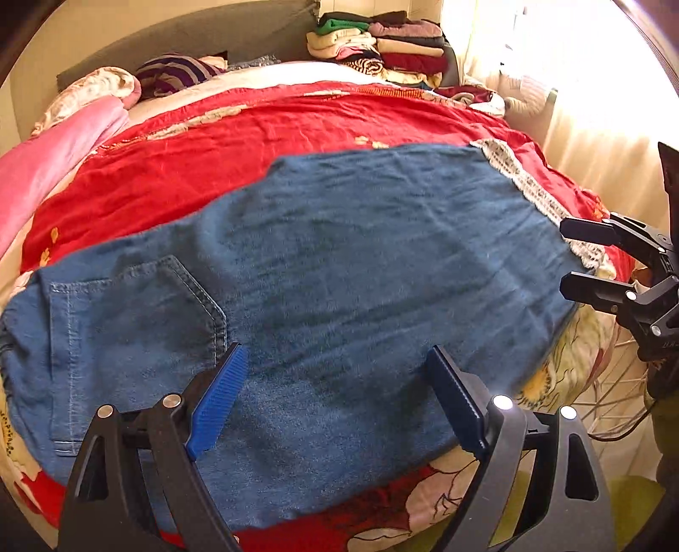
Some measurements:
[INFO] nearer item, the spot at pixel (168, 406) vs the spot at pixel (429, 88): spot at pixel (168, 406)
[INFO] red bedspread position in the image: (212, 161)
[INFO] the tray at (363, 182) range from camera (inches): Not in the image
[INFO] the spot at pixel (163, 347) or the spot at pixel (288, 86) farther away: spot at pixel (288, 86)
